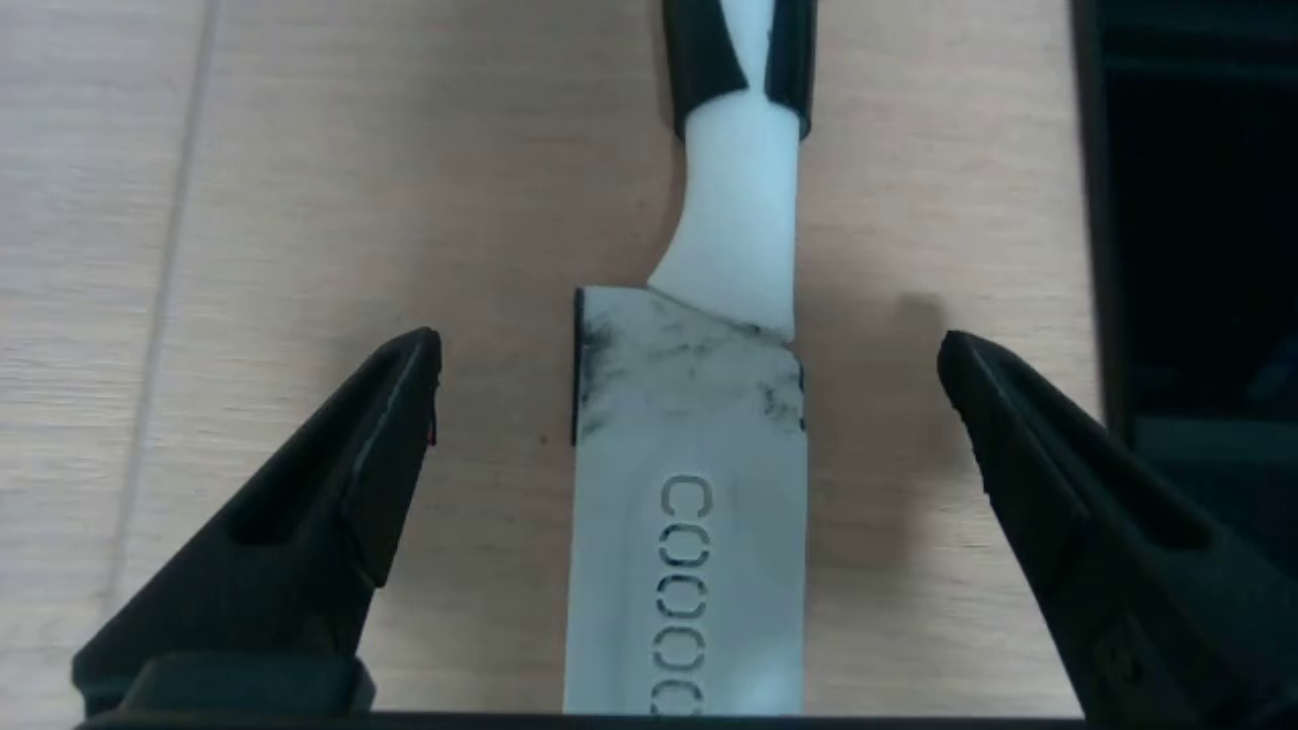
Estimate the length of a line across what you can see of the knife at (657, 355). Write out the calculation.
Real size ≈ 4.1 cm
Opposite edges: (576, 354), (795, 359)
Size in pixels = √((795 - 576)² + (359 - 354)²) = 219 px
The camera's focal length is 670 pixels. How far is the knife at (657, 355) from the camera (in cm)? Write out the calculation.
Distance = focal length × real size / size in pixels = 670 × 4.1 / 219 = 12.5 cm
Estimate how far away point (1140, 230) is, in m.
0.139
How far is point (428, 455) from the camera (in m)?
0.135
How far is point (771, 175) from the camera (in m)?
0.134
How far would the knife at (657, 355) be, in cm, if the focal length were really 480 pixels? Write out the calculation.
Distance = focal length × real size / size in pixels = 480 × 4.1 / 219 = 9.0 cm
